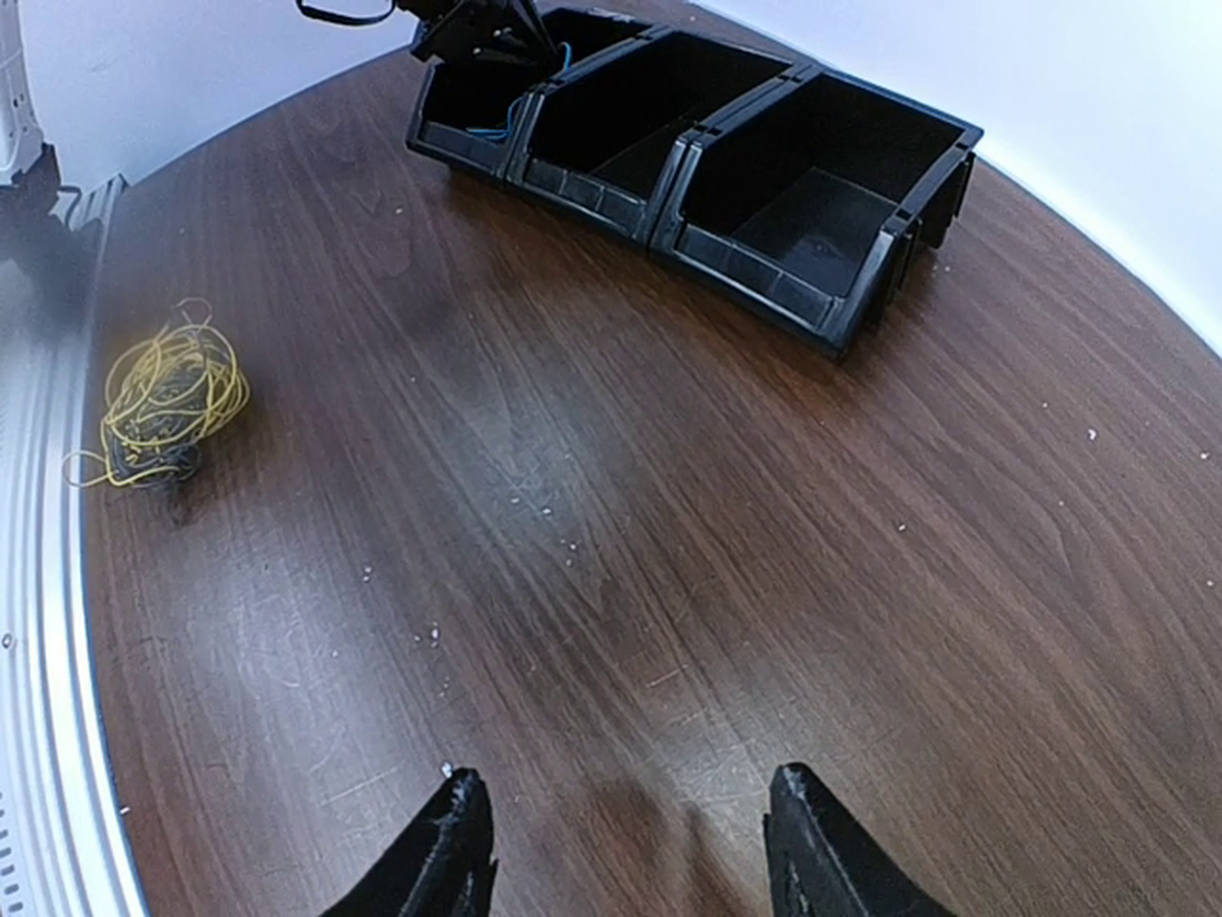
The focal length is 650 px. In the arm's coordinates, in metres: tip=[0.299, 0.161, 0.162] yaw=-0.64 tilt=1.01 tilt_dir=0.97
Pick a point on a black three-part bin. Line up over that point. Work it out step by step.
Black three-part bin: at (770, 172)
Spot straight below the gripper: (657, 824)
Error right in the image: about 0.089 m
Error up in the image: about 0.352 m
Image right, in the arm's axes = (cos(yaw), sin(yaw)) = (cos(-0.64), sin(-0.64)) = (0.802, -0.597)
Image up, in the arm's axes = (-sin(yaw), cos(yaw)) = (0.597, 0.802)
Move = error right * image right + error up * image up = 0.089 * (0.802, -0.597) + 0.352 * (0.597, 0.802) = (0.282, 0.229) m
New position = tip + move = (0.299, 0.161) + (0.282, 0.229) = (0.581, 0.390) m
Distance to move = sqrt(0.282^2 + 0.229^2) = 0.363 m
Already lined up (within 0.02 m)? 0.363 >= 0.02, so no
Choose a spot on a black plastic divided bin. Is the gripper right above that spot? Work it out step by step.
Black plastic divided bin: at (804, 195)
Spot straight below the gripper: (657, 824)
Error right in the image: about 0.116 m
Error up in the image: about 0.360 m
Image right, in the arm's axes = (cos(yaw), sin(yaw)) = (cos(-0.64), sin(-0.64)) = (0.802, -0.597)
Image up, in the arm's axes = (-sin(yaw), cos(yaw)) = (0.597, 0.802)
Move = error right * image right + error up * image up = 0.116 * (0.802, -0.597) + 0.360 * (0.597, 0.802) = (0.308, 0.219) m
New position = tip + move = (0.299, 0.161) + (0.308, 0.219) = (0.607, 0.380) m
Distance to move = sqrt(0.308^2 + 0.219^2) = 0.378 m
Lined up (within 0.02 m)? 0.378 >= 0.02, so no
